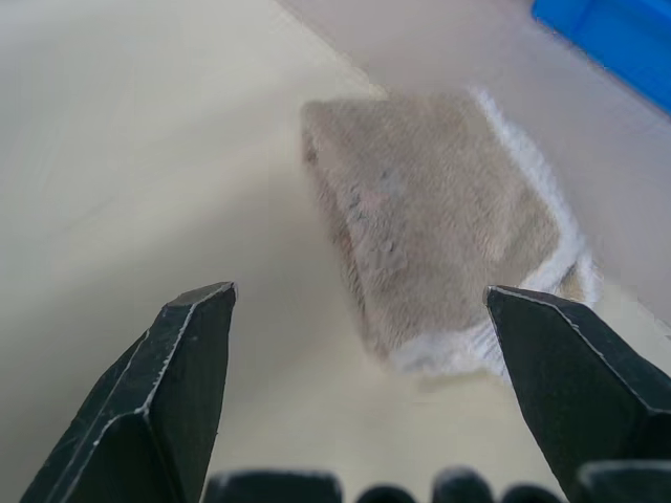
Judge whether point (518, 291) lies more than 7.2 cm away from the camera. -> Yep
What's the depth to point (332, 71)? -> 27.1 cm, roughly.
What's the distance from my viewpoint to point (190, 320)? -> Maybe 7.3 cm.
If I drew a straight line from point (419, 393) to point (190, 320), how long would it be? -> Looks like 11.5 cm.
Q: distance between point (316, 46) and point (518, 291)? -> approx 25.2 cm
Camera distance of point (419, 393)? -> Depth: 16.1 cm.
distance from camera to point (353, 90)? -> Point (353, 90) sits about 25.7 cm away.
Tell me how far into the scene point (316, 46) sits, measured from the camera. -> 28.8 cm from the camera.
